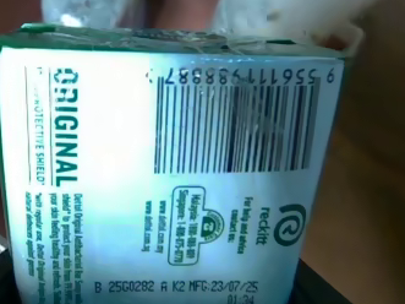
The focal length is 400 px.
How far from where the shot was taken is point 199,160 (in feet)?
0.206

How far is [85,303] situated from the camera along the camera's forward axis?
70mm

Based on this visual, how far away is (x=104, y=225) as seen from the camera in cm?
6.5

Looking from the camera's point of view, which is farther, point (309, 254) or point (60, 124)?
point (309, 254)

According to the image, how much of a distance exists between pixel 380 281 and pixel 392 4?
0.676ft

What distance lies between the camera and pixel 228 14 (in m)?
0.161

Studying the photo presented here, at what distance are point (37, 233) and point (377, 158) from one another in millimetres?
285

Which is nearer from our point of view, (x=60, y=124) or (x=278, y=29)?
(x=60, y=124)

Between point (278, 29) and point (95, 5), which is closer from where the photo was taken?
point (278, 29)

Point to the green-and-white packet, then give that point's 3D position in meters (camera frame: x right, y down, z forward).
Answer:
[162,156], at (-0.006, 0.001, 0.062)

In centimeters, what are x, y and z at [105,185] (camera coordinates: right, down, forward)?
(-1.5, 0.5, 6.2)

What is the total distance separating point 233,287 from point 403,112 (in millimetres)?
283

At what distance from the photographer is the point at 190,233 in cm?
6.8

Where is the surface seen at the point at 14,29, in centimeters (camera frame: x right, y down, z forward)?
(-12.9, -8.4, 25.3)

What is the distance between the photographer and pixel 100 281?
0.224 feet

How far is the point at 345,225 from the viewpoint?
11.63 inches

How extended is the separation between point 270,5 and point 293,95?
8.6cm

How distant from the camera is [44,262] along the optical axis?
6.5cm
